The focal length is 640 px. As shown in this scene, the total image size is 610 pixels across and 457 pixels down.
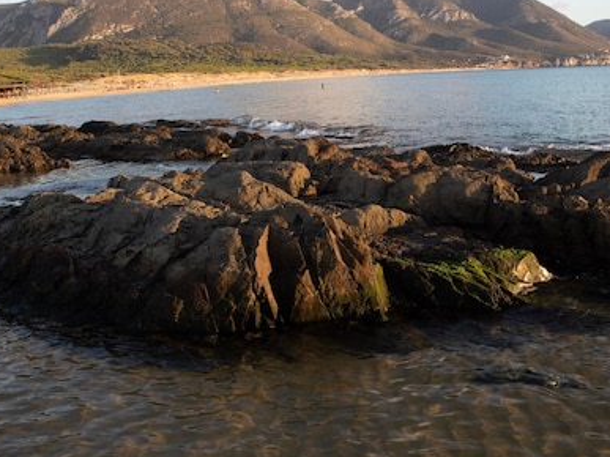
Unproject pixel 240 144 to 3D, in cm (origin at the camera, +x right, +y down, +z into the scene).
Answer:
(-464, -608, 4618)

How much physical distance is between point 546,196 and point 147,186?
11.2 m

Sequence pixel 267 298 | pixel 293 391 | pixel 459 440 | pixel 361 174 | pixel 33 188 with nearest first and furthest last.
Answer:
pixel 459 440 < pixel 293 391 < pixel 267 298 < pixel 361 174 < pixel 33 188

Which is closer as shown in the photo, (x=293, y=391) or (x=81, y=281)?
(x=293, y=391)

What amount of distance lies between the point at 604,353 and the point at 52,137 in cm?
4530

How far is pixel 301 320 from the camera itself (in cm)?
1277

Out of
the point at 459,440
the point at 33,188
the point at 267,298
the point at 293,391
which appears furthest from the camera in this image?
the point at 33,188

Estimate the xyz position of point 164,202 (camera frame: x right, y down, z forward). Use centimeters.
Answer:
(-354, -66, 1628)

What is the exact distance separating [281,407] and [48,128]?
167 feet

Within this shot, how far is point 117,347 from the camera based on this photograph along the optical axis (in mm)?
12009

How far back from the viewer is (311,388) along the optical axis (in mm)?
10153

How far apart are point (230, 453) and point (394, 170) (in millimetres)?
16416

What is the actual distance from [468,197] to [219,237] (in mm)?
8252

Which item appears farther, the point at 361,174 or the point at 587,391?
the point at 361,174

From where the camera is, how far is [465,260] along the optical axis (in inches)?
569

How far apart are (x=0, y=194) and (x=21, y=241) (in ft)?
50.5

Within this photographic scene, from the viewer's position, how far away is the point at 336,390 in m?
10.1

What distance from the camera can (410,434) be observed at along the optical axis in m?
8.74

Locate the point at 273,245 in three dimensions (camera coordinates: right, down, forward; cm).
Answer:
(-65, 34, 1332)

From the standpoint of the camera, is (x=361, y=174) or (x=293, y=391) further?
(x=361, y=174)

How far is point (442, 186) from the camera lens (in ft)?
62.1

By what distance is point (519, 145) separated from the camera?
42.2 metres

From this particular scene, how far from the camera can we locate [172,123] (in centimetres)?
6018
